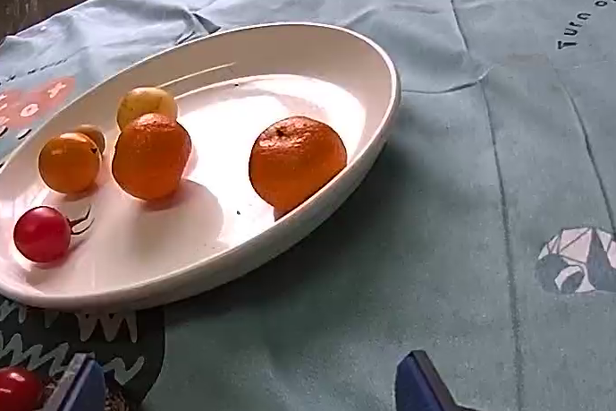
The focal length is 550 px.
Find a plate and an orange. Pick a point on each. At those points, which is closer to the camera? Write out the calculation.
Plate: at (233, 83), depth ≈ 37.0 cm
Orange: at (298, 152), depth ≈ 23.3 cm
Depths: 23.3 < 37.0
Closer to the camera: orange
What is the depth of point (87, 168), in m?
0.32
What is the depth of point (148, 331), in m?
0.23
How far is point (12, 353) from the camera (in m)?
0.25
